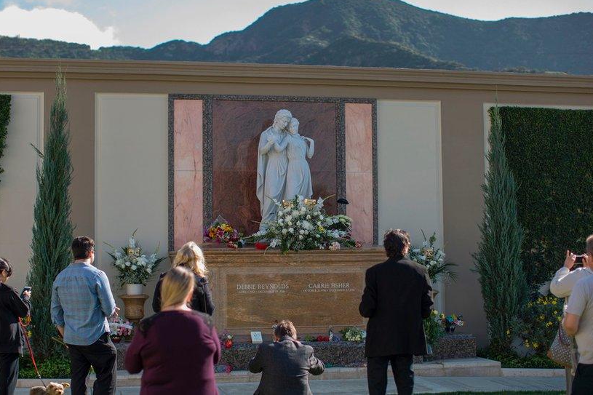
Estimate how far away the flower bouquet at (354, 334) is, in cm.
1119.5
